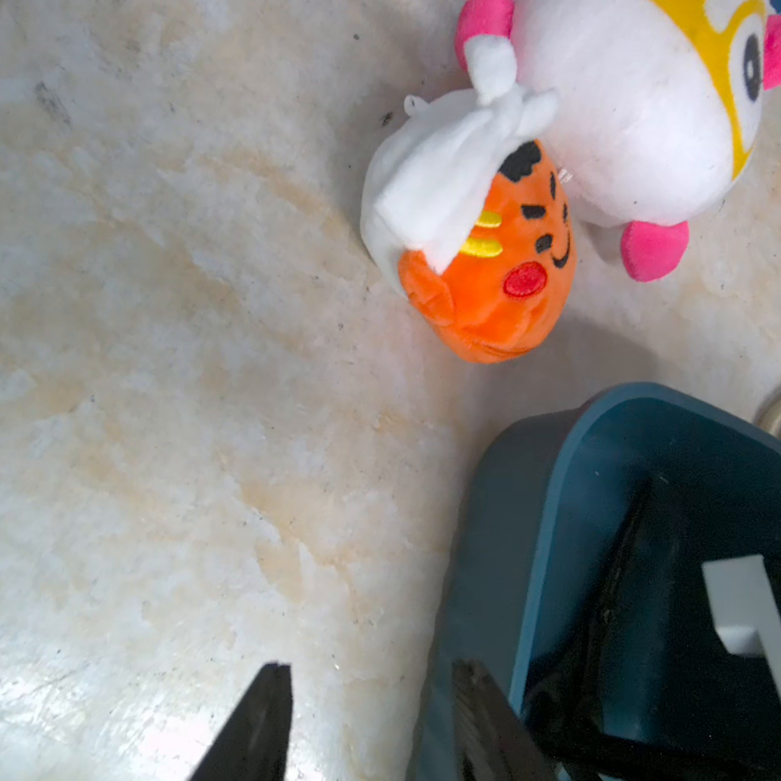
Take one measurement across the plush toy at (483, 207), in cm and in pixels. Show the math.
Actual span ≈ 7.2 cm
Opposite edges: (394, 285), (545, 155)
Span in the image = √((545 − 394)² + (285 − 155)²) = 199 px
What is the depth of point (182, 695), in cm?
17.0
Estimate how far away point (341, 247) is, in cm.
19.8
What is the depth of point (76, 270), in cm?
16.1
